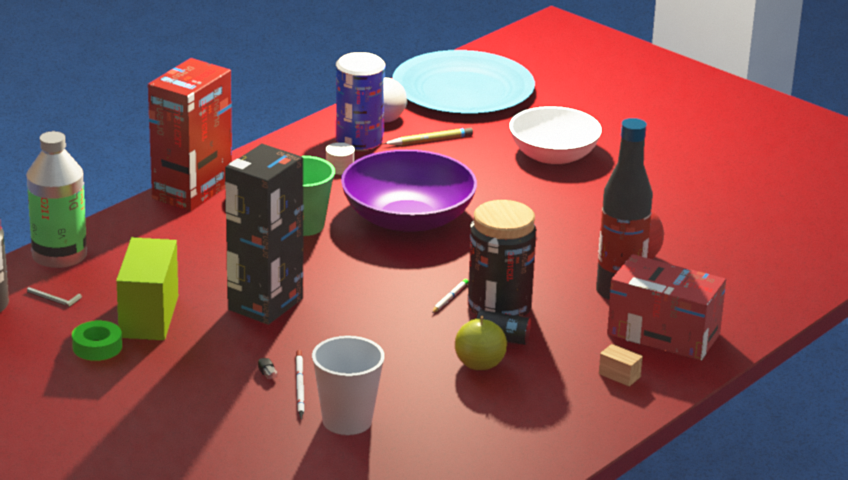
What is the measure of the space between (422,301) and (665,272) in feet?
0.988

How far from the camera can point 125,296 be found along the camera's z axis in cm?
259.1

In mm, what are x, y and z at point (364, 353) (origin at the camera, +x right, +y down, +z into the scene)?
(-67, 127, 2476)

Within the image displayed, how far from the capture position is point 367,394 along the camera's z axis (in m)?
2.435

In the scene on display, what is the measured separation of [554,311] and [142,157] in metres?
1.863

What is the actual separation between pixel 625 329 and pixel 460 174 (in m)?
0.388

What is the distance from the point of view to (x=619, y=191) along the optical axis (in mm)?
2656

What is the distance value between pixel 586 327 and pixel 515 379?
14.8cm

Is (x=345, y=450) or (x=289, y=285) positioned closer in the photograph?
(x=345, y=450)

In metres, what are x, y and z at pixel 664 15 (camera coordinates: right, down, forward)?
(0.457, -0.427, 4.209)

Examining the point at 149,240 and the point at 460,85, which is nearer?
the point at 149,240

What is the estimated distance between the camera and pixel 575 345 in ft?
8.646

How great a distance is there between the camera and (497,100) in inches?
125.47

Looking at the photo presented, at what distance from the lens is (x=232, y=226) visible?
261.7cm

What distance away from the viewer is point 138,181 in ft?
14.155

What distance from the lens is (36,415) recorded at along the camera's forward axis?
8.125 ft

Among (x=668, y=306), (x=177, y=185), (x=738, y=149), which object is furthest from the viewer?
(x=738, y=149)

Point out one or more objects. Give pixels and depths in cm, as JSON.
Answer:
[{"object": "block", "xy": [620, 365], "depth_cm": 255.8}, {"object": "cylinder", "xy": [340, 156], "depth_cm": 297.4}]
